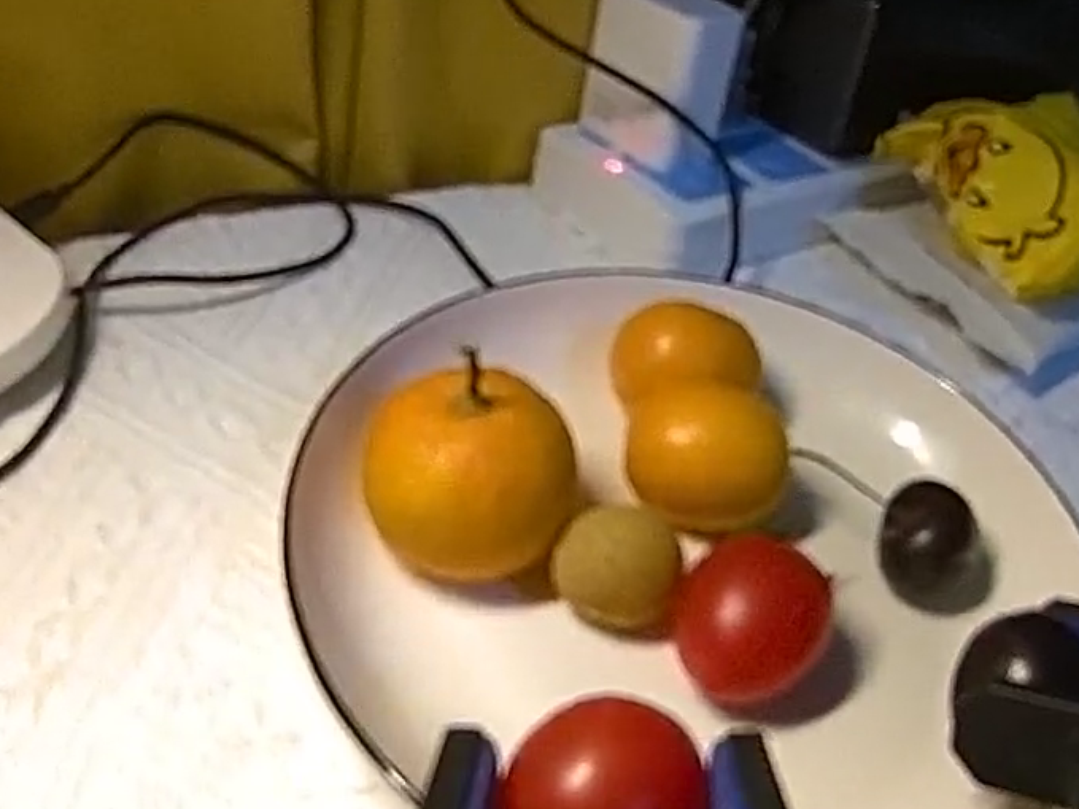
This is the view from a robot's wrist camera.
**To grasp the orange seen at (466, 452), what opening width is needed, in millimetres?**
Around 41 millimetres, I'd say.

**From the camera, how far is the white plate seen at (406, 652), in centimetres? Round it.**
18 centimetres or so.

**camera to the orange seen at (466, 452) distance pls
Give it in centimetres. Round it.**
18 centimetres, roughly.

